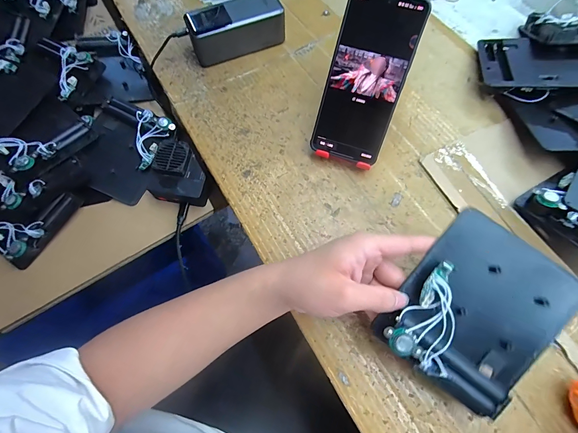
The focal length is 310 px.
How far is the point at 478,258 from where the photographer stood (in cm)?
25.2

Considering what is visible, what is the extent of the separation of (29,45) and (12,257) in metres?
0.325

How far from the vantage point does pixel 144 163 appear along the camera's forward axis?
417 mm

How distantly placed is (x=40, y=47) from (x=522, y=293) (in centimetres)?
67.3

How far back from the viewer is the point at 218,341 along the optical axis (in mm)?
302

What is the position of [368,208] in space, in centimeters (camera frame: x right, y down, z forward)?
(9.0, -0.9, 34.6)

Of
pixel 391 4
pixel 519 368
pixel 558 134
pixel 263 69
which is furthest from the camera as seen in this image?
pixel 263 69

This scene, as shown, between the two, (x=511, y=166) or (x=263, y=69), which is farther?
(x=263, y=69)

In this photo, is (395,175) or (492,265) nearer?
(492,265)

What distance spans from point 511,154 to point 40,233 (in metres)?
0.584

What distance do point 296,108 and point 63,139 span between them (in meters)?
0.307

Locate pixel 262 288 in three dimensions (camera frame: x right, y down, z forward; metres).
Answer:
(-0.023, 0.062, 0.267)

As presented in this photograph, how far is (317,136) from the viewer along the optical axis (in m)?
0.350

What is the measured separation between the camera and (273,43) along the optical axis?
17.34 inches

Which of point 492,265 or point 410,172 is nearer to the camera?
point 492,265

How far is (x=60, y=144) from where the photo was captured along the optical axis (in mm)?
392

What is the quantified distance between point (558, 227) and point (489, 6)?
0.384m

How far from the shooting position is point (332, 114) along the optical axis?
337mm

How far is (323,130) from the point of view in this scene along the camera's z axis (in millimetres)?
346

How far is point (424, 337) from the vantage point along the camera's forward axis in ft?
0.802

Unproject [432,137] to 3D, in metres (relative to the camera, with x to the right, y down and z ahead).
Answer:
(0.177, -0.098, 0.377)

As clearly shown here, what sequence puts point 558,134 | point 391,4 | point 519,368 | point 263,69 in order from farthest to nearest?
point 263,69 → point 558,134 → point 391,4 → point 519,368

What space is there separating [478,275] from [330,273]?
12.2cm
